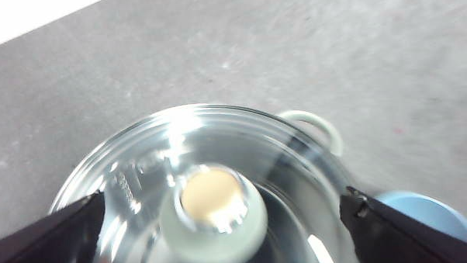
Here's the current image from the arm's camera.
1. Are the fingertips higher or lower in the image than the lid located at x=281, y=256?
higher
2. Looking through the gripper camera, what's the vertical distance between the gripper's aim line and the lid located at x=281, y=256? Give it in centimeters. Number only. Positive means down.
16.6
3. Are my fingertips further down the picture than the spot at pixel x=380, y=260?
no
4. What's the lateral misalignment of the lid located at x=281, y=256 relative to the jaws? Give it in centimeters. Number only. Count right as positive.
5.6
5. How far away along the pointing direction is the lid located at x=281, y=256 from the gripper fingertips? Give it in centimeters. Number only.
16.5
